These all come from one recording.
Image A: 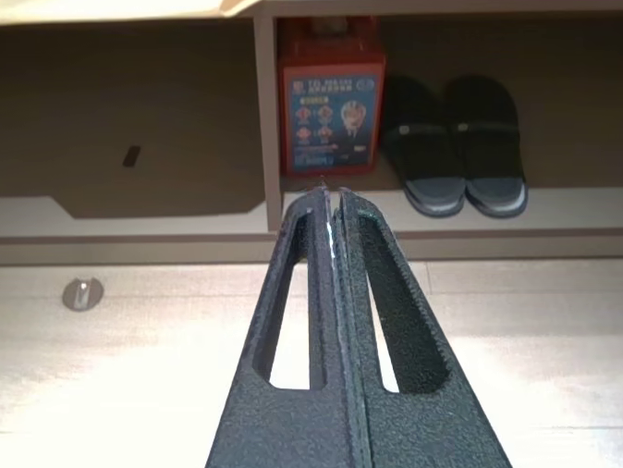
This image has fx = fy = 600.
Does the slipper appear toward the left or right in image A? right
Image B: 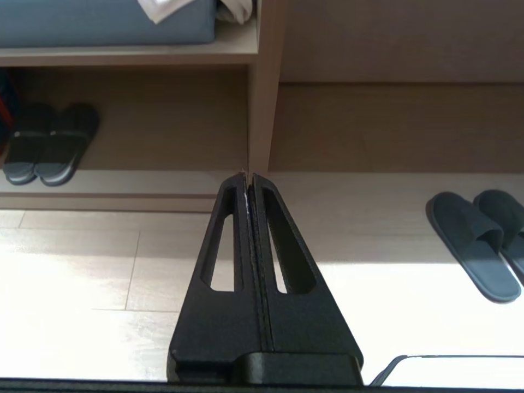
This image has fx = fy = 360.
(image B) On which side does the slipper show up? right
